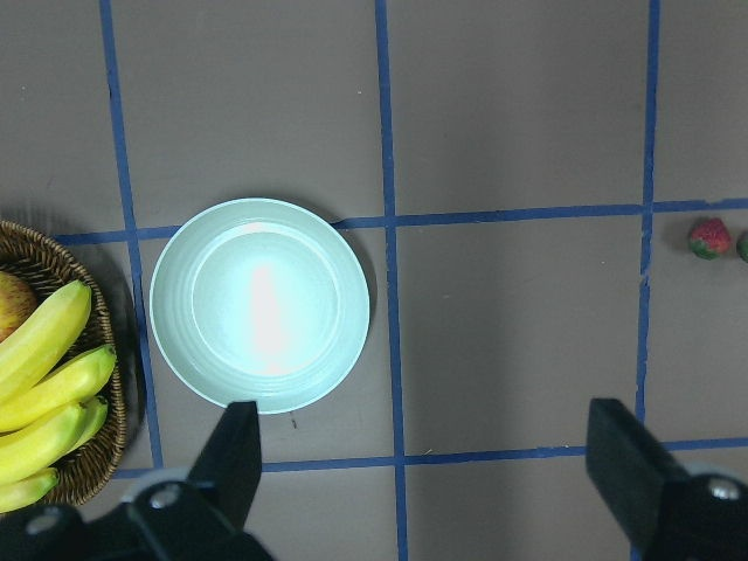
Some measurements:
Q1. If this photo were rotated 180 degrees, would the plate at pixel column 261, row 292 end up left of centre?
A1. No

Q2. Which of the image's two halves, left or right, should you print if you want the plate at pixel column 261, row 292 in the print?
A2. Left

